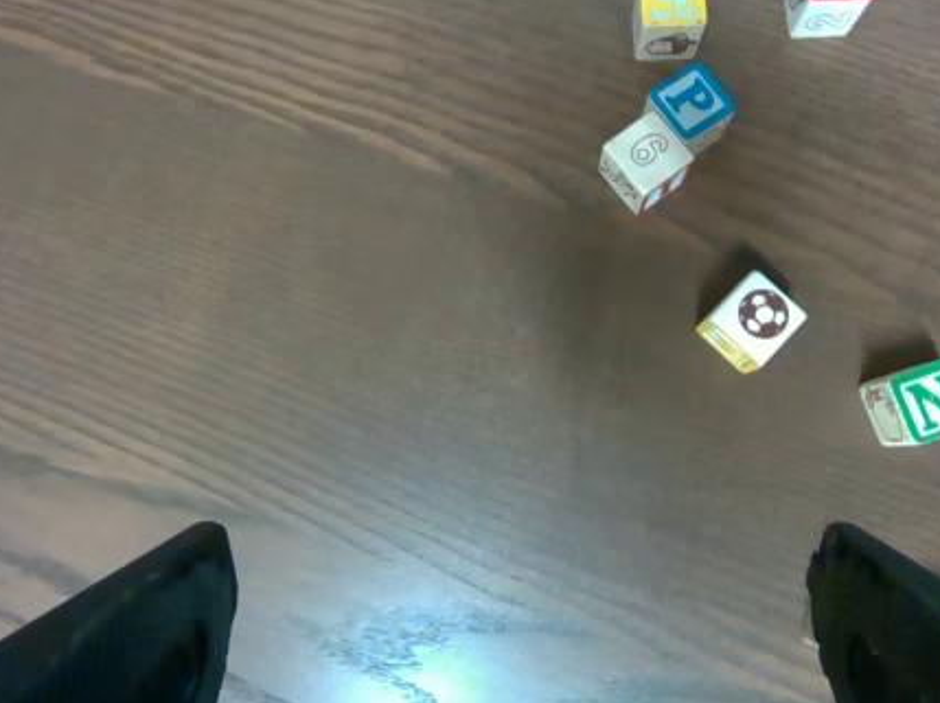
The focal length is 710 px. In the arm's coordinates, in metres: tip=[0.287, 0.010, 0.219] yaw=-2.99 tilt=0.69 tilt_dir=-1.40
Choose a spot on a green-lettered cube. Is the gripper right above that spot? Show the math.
Green-lettered cube: pixel (916, 401)
Where the gripper would land: (520, 506)
Offset right in the picture: about 0.164 m
Offset up in the picture: about 0.044 m
Picture right, in the arm's axes = (cos(yaw), sin(yaw)) = (cos(-2.99), sin(-2.99)) = (-0.989, -0.151)
Picture up, in the arm's axes = (-sin(yaw), cos(yaw)) = (0.151, -0.989)
Move = offset right * picture right + offset up * picture up = 0.164 * (-0.989, -0.151) + 0.044 * (0.151, -0.989) = (-0.156, -0.068) m
New position = tip + move = (0.287, 0.010) + (-0.156, -0.068) = (0.131, -0.058) m
Distance to move = sqrt((-0.156)^2 + (-0.068)^2) = 0.170 m
Lined up (within 0.02 m)? 0.170 >= 0.02, so no
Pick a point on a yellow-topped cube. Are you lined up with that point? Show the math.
Yellow-topped cube: pixel (669, 9)
Where the gripper would land: (520, 506)
Offset right in the picture: about 0.069 m
Offset up in the picture: about 0.227 m
Picture right, in the arm's axes = (cos(yaw), sin(yaw)) = (cos(-2.99), sin(-2.99)) = (-0.989, -0.151)
Picture up, in the arm's axes = (-sin(yaw), cos(yaw)) = (0.151, -0.989)
Move = offset right * picture right + offset up * picture up = 0.069 * (-0.989, -0.151) + 0.227 * (0.151, -0.989) = (-0.034, -0.235) m
New position = tip + move = (0.287, 0.010) + (-0.034, -0.235) = (0.253, -0.225) m
Distance to move = sqrt((-0.034)^2 + (-0.235)^2) = 0.237 m
Lined up (within 0.02 m)? 0.237 >= 0.02, so no
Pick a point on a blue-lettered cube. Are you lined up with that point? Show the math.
Blue-lettered cube: pixel (693, 104)
Where the gripper would land: (520, 506)
Offset right in the picture: about 0.079 m
Offset up in the picture: about 0.178 m
Picture right, in the arm's axes = (cos(yaw), sin(yaw)) = (cos(-2.99), sin(-2.99)) = (-0.989, -0.151)
Picture up, in the arm's axes = (-sin(yaw), cos(yaw)) = (0.151, -0.989)
Move = offset right * picture right + offset up * picture up = 0.079 * (-0.989, -0.151) + 0.178 * (0.151, -0.989) = (-0.051, -0.188) m
New position = tip + move = (0.287, 0.010) + (-0.051, -0.188) = (0.236, -0.178) m
Distance to move = sqrt((-0.051)^2 + (-0.188)^2) = 0.195 m
Lined up (within 0.02 m)? 0.195 >= 0.02, so no
